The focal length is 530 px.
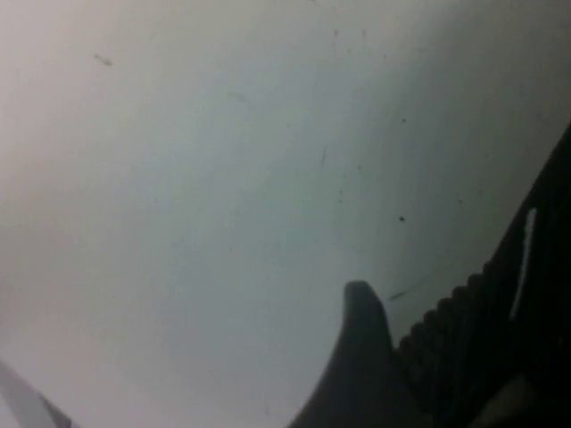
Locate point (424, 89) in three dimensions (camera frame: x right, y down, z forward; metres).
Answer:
(0.051, -0.045, 0.188)

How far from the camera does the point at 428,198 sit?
0.625 feet

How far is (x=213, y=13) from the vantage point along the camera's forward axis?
8.23 inches

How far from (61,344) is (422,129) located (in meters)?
0.186

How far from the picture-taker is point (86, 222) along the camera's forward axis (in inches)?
9.38

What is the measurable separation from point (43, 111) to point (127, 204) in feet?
0.188

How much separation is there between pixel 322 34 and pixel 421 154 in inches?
2.24

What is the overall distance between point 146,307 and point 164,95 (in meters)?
0.090

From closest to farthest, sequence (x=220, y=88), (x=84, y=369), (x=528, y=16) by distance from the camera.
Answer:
(x=528, y=16) → (x=220, y=88) → (x=84, y=369)

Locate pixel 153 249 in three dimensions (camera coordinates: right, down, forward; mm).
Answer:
(-53, 12, 229)

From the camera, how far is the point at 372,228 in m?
0.198

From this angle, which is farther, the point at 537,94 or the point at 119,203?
the point at 119,203

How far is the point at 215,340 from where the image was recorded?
22.4cm

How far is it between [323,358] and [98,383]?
107 millimetres

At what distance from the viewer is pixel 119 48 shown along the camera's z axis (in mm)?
224

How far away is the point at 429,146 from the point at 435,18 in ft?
0.142

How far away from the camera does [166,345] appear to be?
0.760 feet

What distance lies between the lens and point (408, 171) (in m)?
0.192

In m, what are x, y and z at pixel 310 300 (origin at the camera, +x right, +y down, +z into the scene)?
(0.013, 0.031, 0.208)

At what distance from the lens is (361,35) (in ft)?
0.632

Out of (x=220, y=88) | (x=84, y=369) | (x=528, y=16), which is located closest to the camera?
(x=528, y=16)

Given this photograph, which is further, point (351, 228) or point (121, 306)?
point (121, 306)

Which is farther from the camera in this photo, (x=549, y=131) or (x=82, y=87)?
(x=82, y=87)
